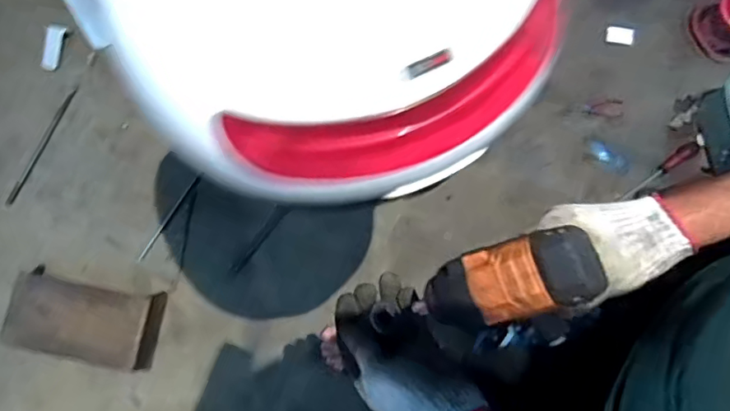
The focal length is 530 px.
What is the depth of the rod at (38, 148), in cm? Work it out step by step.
Endpoints: (77, 86), (6, 207)
Actual size ≈ 36.1 cm
Size in the image = √((77 − 6)² + (207 − 86)²) = 140 px
Distance from the camera = focal length × actual size / size in the image = 530 × 36.1 / 140 = 136.7 cm
